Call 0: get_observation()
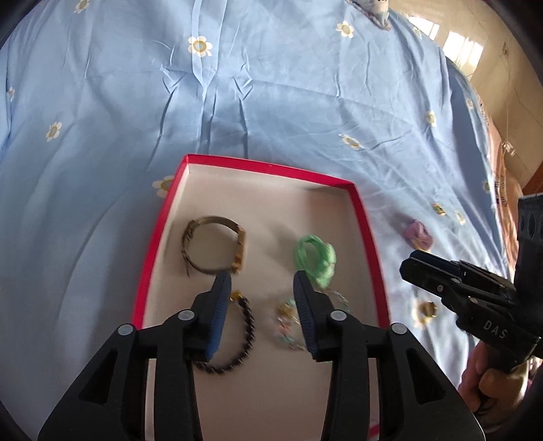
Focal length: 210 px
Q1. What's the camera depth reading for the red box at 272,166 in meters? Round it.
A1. 0.23 m

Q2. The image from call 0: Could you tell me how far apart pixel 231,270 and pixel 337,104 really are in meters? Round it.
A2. 0.38 m

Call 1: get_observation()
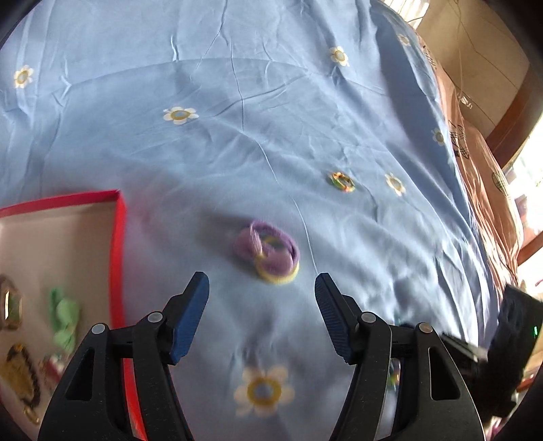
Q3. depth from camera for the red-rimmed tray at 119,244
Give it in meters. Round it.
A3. 0.13 m

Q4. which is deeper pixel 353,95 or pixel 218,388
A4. pixel 353,95

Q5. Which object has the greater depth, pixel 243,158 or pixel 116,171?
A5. pixel 243,158

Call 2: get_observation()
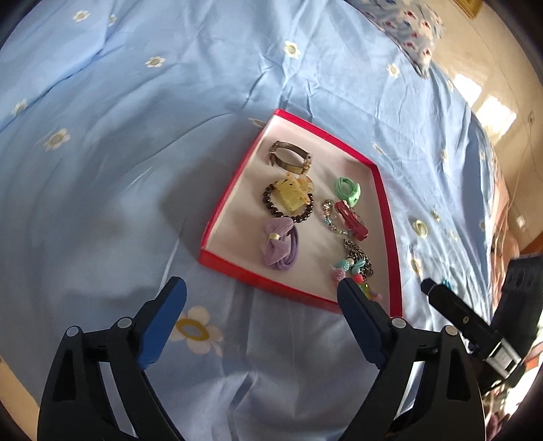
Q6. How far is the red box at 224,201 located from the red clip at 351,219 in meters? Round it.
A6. 0.16 m

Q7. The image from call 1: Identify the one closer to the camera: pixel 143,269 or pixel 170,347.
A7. pixel 170,347

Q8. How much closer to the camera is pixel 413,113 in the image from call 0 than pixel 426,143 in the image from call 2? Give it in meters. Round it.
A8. 0.10 m

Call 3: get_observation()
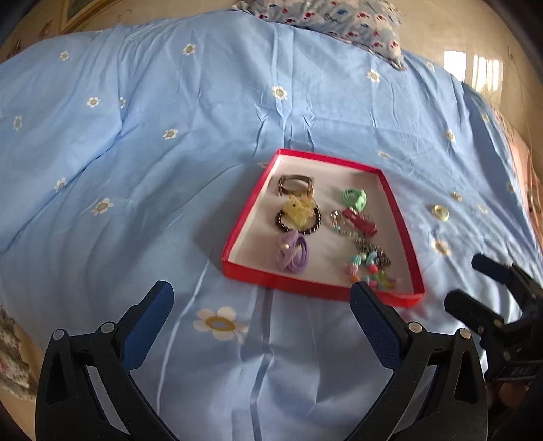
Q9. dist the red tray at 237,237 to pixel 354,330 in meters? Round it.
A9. 0.15 m

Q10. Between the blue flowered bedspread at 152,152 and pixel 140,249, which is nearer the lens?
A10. pixel 140,249

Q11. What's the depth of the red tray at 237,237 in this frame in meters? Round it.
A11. 0.23 m

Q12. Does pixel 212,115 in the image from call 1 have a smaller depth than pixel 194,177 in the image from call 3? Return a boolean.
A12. true

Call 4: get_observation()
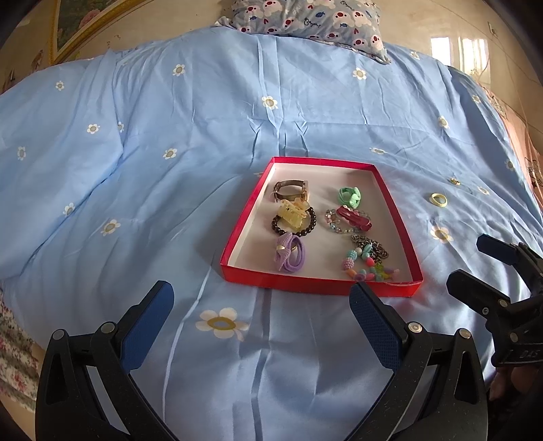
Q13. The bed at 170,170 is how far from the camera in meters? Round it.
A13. 0.49 m

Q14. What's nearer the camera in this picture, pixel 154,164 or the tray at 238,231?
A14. the tray at 238,231

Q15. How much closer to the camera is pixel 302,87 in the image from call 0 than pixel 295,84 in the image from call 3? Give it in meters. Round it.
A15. 0.15 m

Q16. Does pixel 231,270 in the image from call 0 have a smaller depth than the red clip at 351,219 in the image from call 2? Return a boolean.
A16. true

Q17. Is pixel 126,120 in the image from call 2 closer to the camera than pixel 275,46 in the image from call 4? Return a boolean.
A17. true

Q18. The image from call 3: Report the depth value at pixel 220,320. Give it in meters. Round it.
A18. 0.17 m

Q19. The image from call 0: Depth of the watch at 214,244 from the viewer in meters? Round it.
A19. 0.19 m

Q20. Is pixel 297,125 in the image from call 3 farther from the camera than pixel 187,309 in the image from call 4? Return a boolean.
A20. true

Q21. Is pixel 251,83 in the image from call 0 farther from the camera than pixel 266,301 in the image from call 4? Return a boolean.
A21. true

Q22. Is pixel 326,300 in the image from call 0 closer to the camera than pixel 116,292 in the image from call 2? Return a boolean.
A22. true

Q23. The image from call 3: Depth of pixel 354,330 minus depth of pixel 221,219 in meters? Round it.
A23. -0.10 m

